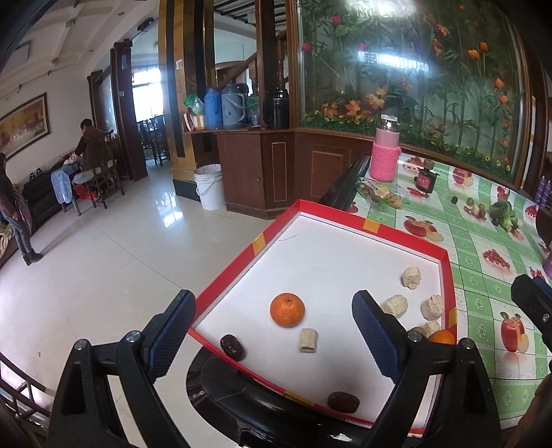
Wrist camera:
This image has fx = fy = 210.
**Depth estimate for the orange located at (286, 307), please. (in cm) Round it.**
18

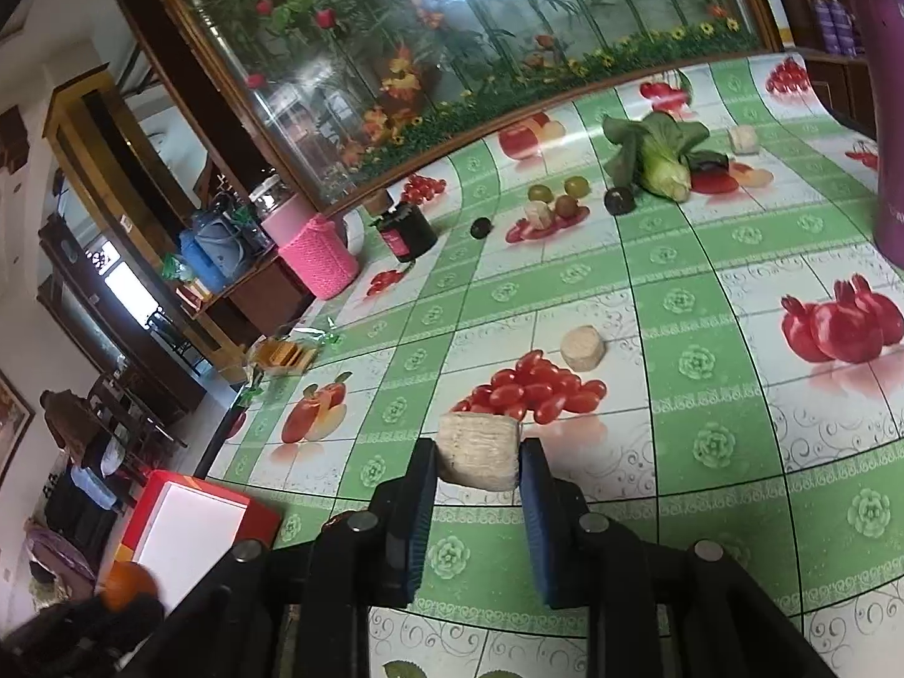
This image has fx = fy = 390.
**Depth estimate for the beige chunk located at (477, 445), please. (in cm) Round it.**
12

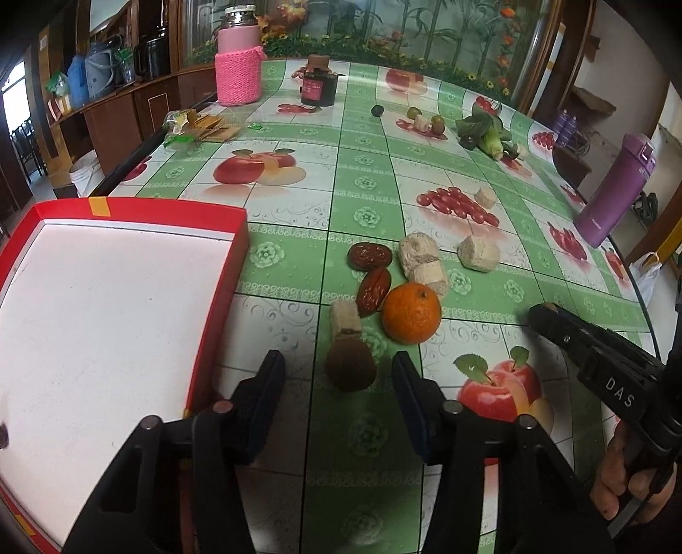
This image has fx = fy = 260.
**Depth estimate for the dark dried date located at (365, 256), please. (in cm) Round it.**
16

